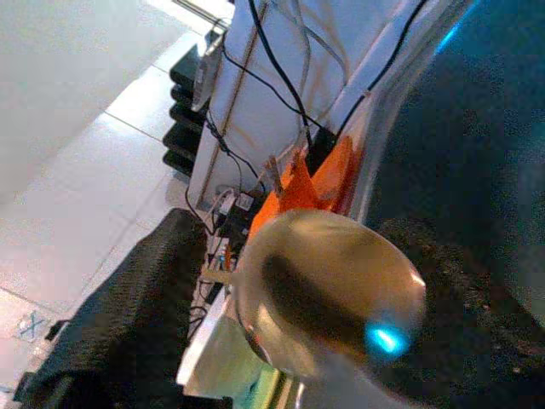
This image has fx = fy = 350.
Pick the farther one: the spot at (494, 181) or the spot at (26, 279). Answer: spot at (26, 279)
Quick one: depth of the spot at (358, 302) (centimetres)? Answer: 7.8
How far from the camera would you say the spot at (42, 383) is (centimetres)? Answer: 5.3
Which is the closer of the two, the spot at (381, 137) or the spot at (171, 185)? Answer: spot at (381, 137)
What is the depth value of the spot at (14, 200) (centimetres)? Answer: 88.1
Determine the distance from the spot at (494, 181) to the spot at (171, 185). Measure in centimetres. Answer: 83.5
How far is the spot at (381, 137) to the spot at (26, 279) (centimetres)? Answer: 88.9
